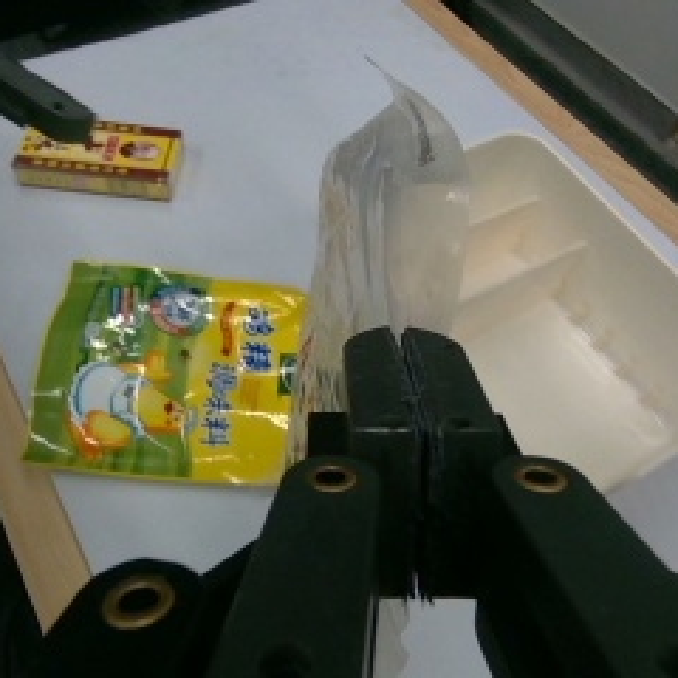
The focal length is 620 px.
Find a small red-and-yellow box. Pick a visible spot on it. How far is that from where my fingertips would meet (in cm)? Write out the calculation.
Where the fingertips would meet: pixel (391, 375), depth: about 11.2 cm
Small red-and-yellow box: pixel (105, 156), depth: about 47.7 cm
Ahead = object depth - fingertip depth = 47.7 - 11.2 = 36.5 cm
Right of the fingertips: about -19.3 cm
Down from the fingertips: about -14.9 cm
Straight-line distance = sqrt(ahead^2 + right^2 + down^2) = sqrt(36.5^2 + (-19.3)^2 + (-14.9)^2) = 43.9 cm
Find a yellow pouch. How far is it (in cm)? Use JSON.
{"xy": [168, 368], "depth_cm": 39.0}
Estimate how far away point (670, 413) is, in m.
0.405
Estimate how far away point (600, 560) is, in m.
0.057
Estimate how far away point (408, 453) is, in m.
0.079
